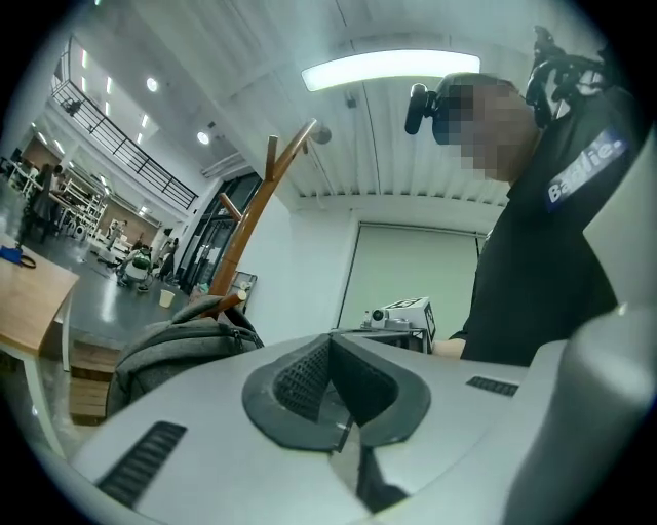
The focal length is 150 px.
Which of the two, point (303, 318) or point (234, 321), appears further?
point (303, 318)

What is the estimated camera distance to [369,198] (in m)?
2.290

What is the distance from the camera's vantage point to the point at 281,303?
2200mm

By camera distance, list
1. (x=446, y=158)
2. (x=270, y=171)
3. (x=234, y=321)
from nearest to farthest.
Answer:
(x=234, y=321) → (x=270, y=171) → (x=446, y=158)

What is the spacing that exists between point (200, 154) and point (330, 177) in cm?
556.9

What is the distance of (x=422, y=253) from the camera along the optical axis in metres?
1.950

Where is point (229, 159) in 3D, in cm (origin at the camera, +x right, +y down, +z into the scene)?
(-307.2, -319.6, 385.7)

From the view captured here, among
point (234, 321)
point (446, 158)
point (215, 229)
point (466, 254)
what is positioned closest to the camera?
point (234, 321)

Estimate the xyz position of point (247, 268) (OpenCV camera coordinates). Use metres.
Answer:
(-1.500, 0.137, 2.730)

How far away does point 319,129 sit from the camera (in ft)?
3.707

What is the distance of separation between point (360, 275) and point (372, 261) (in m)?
0.255

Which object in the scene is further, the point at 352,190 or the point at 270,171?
the point at 352,190

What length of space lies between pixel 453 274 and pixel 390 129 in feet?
6.206

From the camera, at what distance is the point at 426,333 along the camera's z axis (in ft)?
0.566

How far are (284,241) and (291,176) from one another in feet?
3.653

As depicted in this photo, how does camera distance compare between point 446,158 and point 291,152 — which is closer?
point 291,152

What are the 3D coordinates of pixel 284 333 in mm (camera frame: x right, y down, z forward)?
(-591, 1018, 1993)

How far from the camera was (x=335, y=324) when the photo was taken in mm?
1933

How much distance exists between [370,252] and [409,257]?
1.839 ft

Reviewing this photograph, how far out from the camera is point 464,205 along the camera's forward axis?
1.715m

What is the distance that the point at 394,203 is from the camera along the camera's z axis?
2.118m

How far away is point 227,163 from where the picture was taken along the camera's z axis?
4031 millimetres

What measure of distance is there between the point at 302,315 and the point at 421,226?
2173 millimetres
